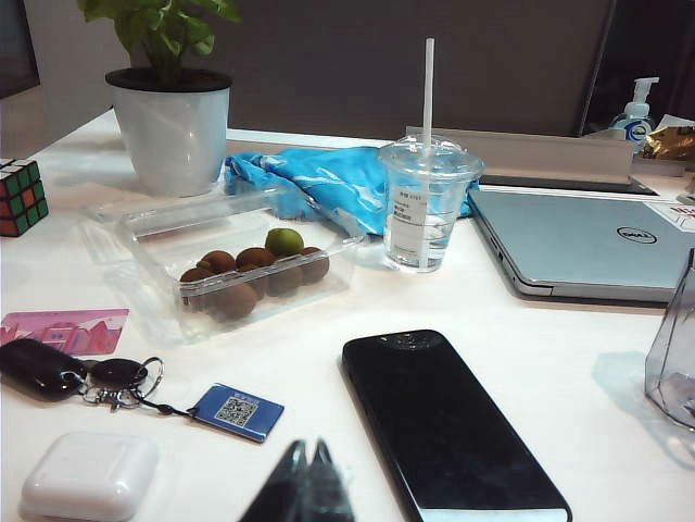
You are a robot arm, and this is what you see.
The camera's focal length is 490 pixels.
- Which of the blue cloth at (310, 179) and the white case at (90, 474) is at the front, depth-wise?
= white case
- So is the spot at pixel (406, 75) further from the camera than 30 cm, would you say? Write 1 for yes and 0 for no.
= 1
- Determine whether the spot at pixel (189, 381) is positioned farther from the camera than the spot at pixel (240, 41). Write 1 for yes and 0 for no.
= 0
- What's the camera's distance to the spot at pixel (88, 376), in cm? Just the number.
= 30.9
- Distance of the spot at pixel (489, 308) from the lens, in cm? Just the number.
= 42.6
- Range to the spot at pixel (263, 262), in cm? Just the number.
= 40.4
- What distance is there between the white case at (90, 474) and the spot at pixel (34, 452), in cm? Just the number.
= 5.8
